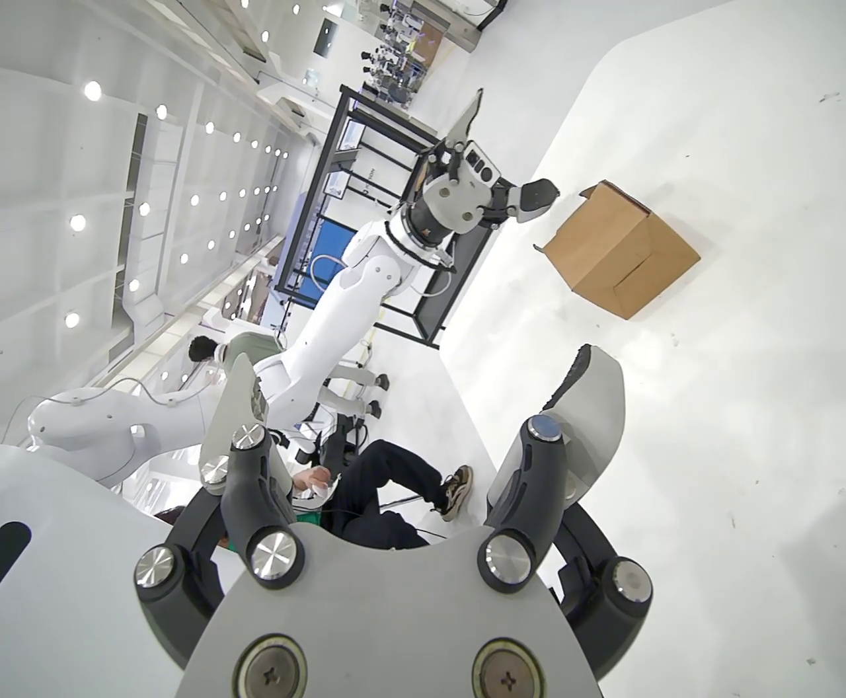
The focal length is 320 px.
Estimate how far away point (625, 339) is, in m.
0.312
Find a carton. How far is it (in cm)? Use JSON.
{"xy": [621, 252], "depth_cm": 26.8}
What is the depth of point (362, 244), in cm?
43.8
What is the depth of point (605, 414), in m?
0.079
